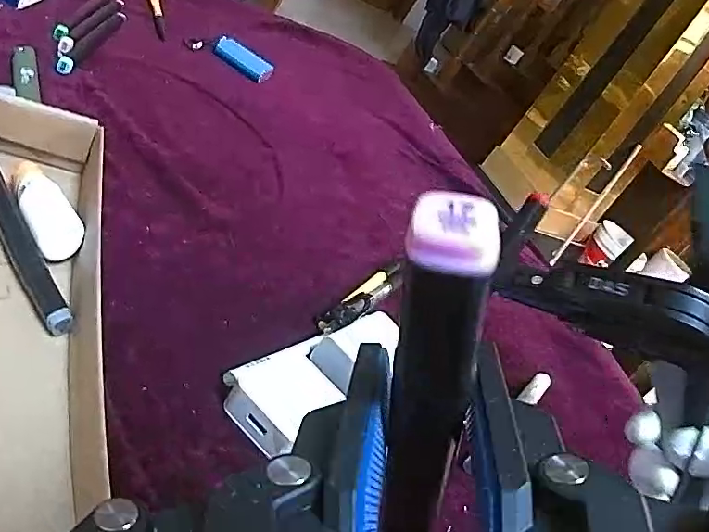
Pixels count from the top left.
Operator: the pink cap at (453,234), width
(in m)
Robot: 0.013m.
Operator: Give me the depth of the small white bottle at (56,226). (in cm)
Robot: 23.9cm.
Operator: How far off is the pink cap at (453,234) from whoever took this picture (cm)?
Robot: 8.1cm.
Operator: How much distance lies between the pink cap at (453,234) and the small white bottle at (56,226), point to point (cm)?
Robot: 24.4cm.
